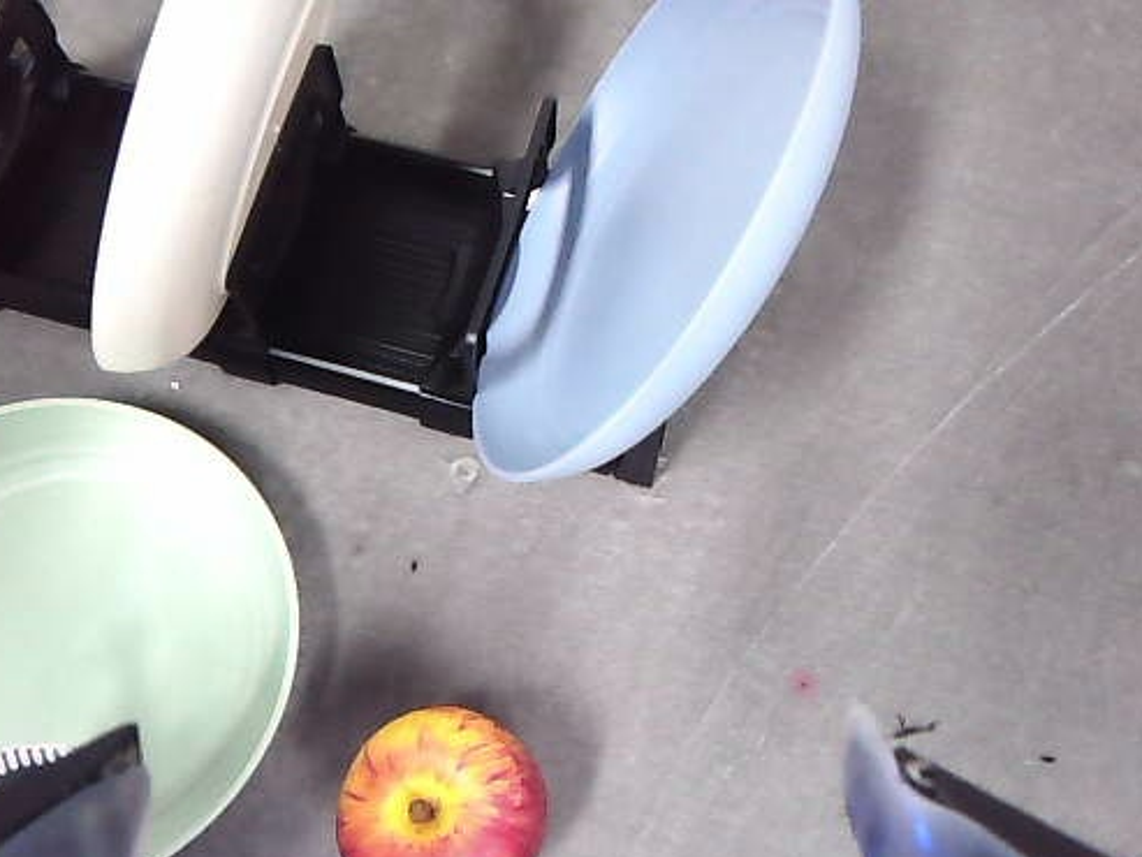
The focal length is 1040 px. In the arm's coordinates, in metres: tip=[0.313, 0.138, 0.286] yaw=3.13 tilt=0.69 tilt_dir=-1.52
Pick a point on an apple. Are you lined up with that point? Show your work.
Apple: pixel (443, 811)
Going straight down, the gripper lands at: (530, 836)
Error right in the picture: about -0.028 m
Error up in the picture: about 0.008 m
Picture right, in the arm's axes = (cos(yaw), sin(yaw)) = (cos(3.13), sin(3.13)) = (-1.000, 0.012)
Picture up, in the arm's axes = (-sin(yaw), cos(yaw)) = (-0.012, -1.000)
Move = error right * picture right + error up * picture up = -0.028 * (-1.000, 0.012) + 0.008 * (-0.012, -1.000) = (0.028, -0.008) m
Goal = tip + move = (0.313, 0.138) + (0.028, -0.008) = (0.341, 0.130) m
Distance to move = sqrt(0.028^2 + (-0.008)^2) = 0.029 m
Lined up (within 0.02 m)? 0.029 >= 0.02, so no
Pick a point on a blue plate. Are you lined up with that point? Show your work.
Blue plate: pixel (672, 221)
Going straight down, the gripper lands at: (530, 836)
Error right in the picture: about 0.050 m
Error up in the picture: about 0.209 m
Picture right, in the arm's axes = (cos(yaw), sin(yaw)) = (cos(3.13), sin(3.13)) = (-1.000, 0.012)
Picture up, in the arm's axes = (-sin(yaw), cos(yaw)) = (-0.012, -1.000)
Move = error right * picture right + error up * picture up = 0.050 * (-1.000, 0.012) + 0.209 * (-0.012, -1.000) = (-0.053, -0.208) m
Goal = tip + move = (0.313, 0.138) + (-0.053, -0.208) = (0.260, -0.070) m
Distance to move = sqrt((-0.053)^2 + (-0.208)^2) = 0.215 m
Lined up (within 0.02 m)? 0.215 >= 0.02, so no
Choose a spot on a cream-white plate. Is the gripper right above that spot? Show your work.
Cream-white plate: pixel (198, 174)
Going straight down, the gripper lands at: (530, 836)
Error right in the picture: about -0.090 m
Error up in the picture: about 0.170 m
Picture right, in the arm's axes = (cos(yaw), sin(yaw)) = (cos(3.13), sin(3.13)) = (-1.000, 0.012)
Picture up, in the arm's axes = (-sin(yaw), cos(yaw)) = (-0.012, -1.000)
Move = error right * picture right + error up * picture up = -0.090 * (-1.000, 0.012) + 0.170 * (-0.012, -1.000) = (0.088, -0.171) m
Goal = tip + move = (0.313, 0.138) + (0.088, -0.171) = (0.401, -0.033) m
Distance to move = sqrt(0.088^2 + (-0.171)^2) = 0.192 m
Lined up (within 0.02 m)? 0.192 >= 0.02, so no
